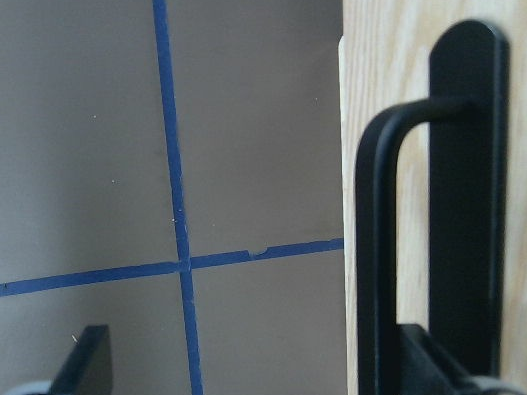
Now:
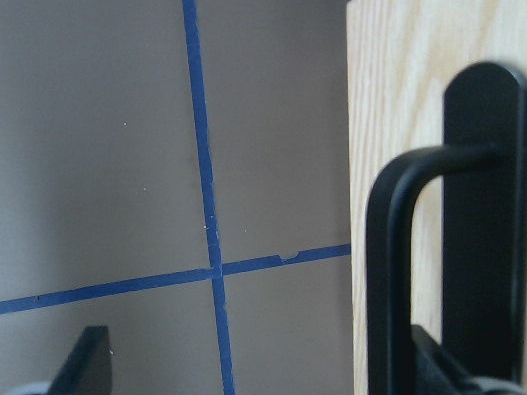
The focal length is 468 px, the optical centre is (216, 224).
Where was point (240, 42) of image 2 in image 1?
[209, 39]
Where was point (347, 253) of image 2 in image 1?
[316, 250]
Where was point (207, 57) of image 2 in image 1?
[177, 53]
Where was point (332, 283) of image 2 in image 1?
[301, 280]
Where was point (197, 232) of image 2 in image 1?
[165, 225]
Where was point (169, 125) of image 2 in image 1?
[138, 118]
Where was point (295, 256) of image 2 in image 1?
[264, 252]
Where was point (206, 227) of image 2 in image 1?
[174, 220]
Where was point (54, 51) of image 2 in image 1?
[26, 44]
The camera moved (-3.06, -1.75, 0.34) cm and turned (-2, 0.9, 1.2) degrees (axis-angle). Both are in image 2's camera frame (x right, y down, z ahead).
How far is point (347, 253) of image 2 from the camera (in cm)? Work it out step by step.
Same point in image 1: (316, 250)
Lens distortion: small
Without the rotation = (316, 250) rotated by (2, -0.9, -1.2) degrees = (309, 232)
Shift in x = 309 - 347 = -38 px
Pixels from centre = 309 - 216 = 93 px
Depth = (focal length * move right - pixels from centre * move ahead) / shift = (468 * (-3.06) - 93 * 0.34) / (-38) = (-1432.08 - 31.62) / (-38) = -1463.7 / (-38) = 38.5 cm
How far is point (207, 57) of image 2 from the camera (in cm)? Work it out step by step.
Same point in image 1: (177, 53)
Lens distortion: small
Without the rotation = (177, 53) rotated by (2, -0.9, -1.2) degrees = (165, 35)
Shift in x = 165 - 207 = -42 px
Pixels from centre = 165 - 216 = -51 px
Depth = (focal length * move right - pixels from centre * move ahead) / shift = (468 * (-3.06) - (-51) * 0.34) / (-42) = (-1432.08 - (-17.34)) / (-42) = -1414.74 / (-42) = 33.7 cm
